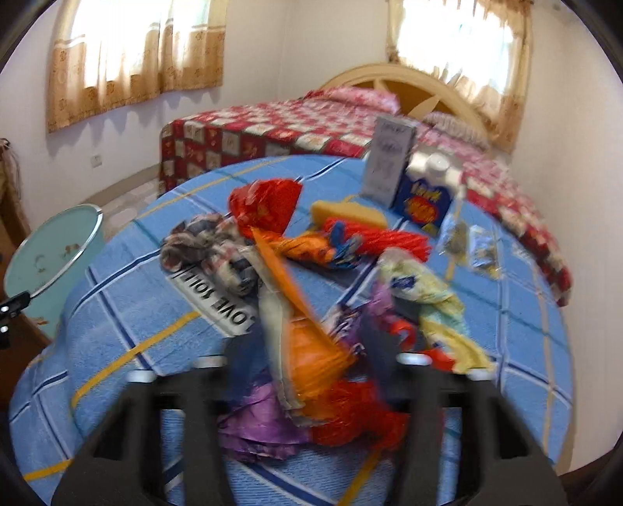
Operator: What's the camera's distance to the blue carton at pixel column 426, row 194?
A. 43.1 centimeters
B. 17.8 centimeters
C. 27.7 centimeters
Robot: C.
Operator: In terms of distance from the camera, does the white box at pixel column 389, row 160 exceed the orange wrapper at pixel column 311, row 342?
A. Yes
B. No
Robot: A.
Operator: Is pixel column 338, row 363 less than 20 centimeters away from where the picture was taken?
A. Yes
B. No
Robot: A.
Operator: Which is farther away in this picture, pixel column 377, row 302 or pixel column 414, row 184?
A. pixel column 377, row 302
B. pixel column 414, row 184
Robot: B.
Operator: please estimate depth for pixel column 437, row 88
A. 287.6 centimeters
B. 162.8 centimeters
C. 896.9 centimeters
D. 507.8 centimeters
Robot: B.
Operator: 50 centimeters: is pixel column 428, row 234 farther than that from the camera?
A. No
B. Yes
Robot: A.
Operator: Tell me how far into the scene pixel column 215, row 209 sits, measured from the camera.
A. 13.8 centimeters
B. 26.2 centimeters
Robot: B.
